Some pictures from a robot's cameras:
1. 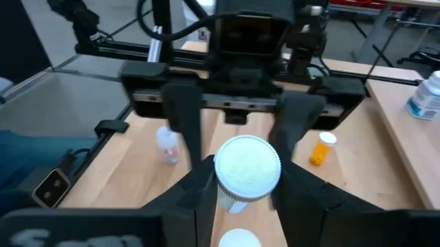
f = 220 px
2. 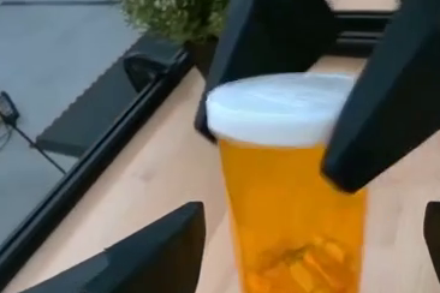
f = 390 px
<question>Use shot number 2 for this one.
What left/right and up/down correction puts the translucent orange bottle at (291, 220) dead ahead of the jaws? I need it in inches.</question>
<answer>left 0.3, up 0.4</answer>
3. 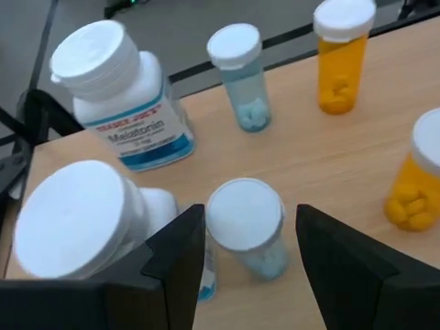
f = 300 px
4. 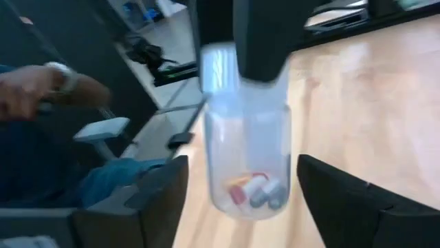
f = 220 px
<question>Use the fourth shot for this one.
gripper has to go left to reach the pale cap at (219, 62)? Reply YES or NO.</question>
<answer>YES</answer>
